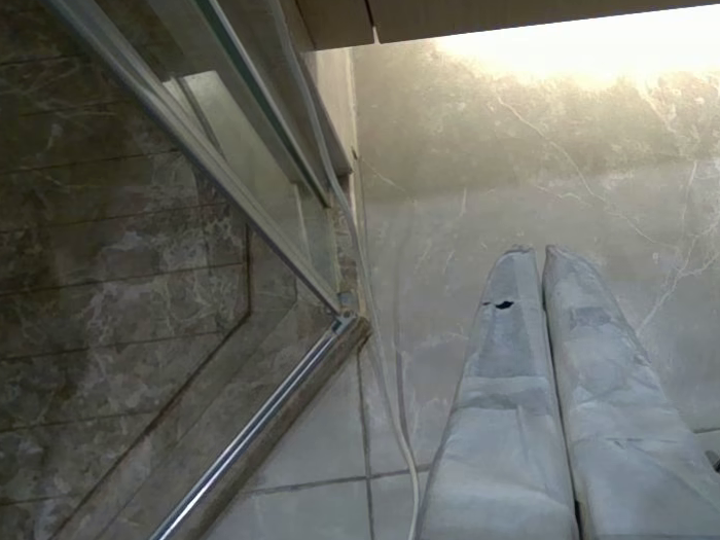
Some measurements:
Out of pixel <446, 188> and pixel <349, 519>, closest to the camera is pixel <349, 519>.
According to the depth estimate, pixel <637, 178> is 79.4 centimeters from the camera.
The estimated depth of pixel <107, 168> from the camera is 87.9 centimeters.
